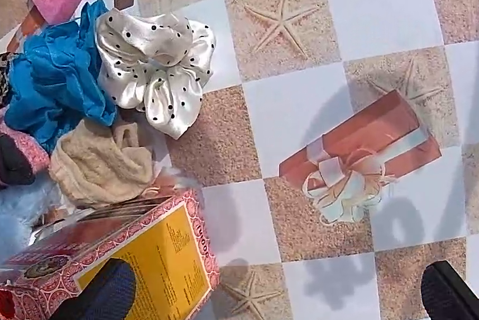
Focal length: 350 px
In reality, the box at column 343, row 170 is 5.1 centimeters wide.
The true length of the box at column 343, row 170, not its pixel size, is 8.7 centimeters.
